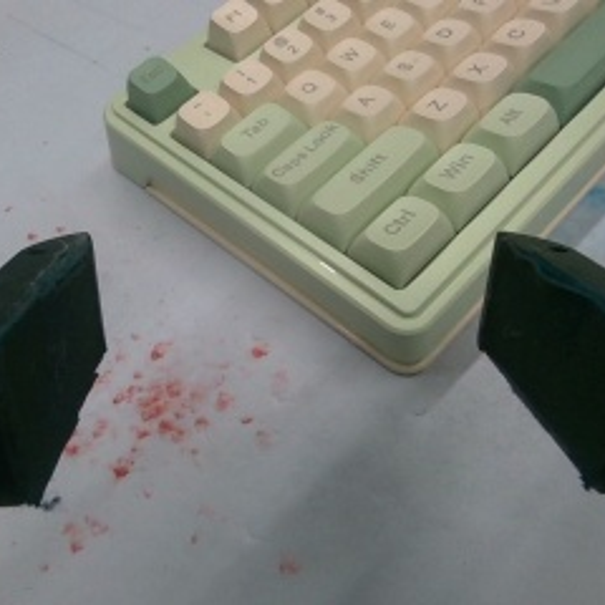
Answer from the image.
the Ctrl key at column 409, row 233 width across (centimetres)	2
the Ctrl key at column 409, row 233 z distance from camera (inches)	5
